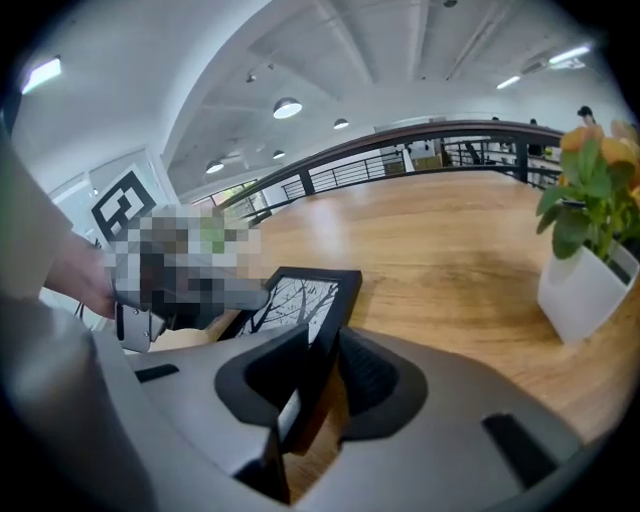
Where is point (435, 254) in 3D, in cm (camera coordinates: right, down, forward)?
(13.3, -0.1, 15.1)

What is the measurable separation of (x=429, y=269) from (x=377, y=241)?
8.8 cm

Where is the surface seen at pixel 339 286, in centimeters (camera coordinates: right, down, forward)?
(1.8, 2.8, 14.0)

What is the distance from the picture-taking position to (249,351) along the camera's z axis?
6.6 cm

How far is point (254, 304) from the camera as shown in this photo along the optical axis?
0.137 meters

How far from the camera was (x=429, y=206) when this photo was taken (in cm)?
25.8

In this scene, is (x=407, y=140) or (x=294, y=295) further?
(x=407, y=140)

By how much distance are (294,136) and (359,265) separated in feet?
19.883

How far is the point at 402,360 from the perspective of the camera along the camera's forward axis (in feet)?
0.189

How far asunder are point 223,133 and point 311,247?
498.6 centimetres

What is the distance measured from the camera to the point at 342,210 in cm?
39.3

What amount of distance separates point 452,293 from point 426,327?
4.4cm

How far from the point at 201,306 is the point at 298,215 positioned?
434mm

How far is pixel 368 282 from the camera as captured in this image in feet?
0.509

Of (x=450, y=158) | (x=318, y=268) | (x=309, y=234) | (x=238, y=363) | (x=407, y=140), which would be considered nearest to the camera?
(x=238, y=363)

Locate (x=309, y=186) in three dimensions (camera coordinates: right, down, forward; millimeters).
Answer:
(-69, -448, 929)

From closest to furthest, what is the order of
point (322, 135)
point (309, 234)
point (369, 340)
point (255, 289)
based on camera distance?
point (369, 340)
point (255, 289)
point (309, 234)
point (322, 135)

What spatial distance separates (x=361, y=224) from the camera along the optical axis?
0.924 feet

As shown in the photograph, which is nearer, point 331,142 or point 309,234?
point 309,234

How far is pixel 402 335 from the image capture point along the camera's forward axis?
0.098 m

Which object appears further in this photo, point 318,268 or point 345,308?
point 318,268

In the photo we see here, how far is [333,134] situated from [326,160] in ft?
17.553

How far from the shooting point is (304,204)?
0.645m
